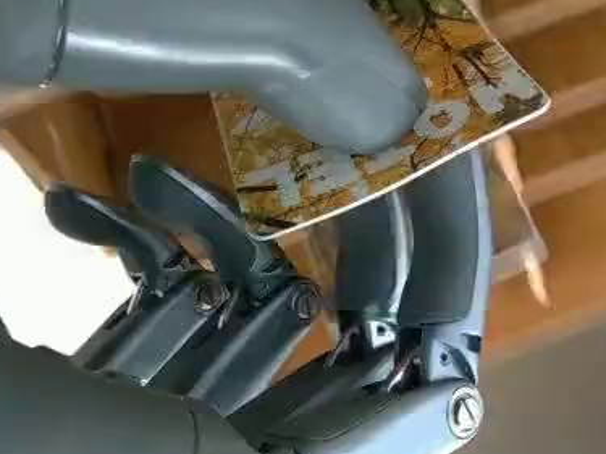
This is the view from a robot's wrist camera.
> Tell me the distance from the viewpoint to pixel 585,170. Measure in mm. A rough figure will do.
Around 198 millimeters.
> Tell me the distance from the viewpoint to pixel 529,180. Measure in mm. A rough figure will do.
Around 203 millimeters.
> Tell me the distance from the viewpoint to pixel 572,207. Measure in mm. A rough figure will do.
Around 248 millimeters.
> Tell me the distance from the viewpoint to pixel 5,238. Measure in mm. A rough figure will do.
Around 365 millimeters.
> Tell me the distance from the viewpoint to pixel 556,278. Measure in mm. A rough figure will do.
Around 239 millimeters.
